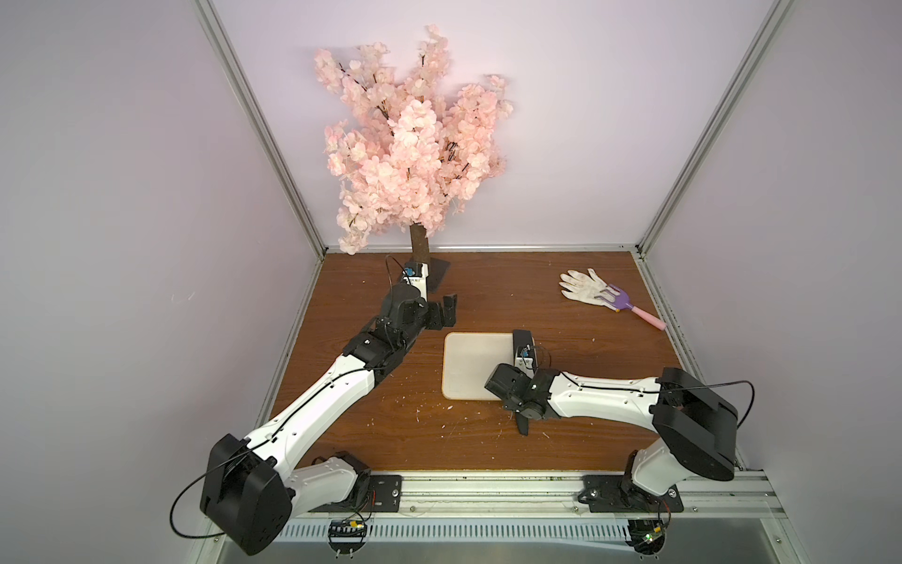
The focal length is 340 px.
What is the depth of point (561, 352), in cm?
97.9
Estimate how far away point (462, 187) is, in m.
0.82
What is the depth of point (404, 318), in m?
0.59
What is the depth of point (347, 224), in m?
0.81
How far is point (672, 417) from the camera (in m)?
0.44
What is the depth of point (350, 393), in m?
0.51
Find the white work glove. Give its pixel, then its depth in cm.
(577, 285), 112.3 cm
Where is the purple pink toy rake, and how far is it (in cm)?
(622, 302), 106.5 cm
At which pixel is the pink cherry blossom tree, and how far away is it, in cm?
(392, 175), 63.3 cm
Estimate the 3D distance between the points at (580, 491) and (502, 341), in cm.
39.9
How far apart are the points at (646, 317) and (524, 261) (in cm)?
42.4
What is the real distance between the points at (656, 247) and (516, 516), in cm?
97.9
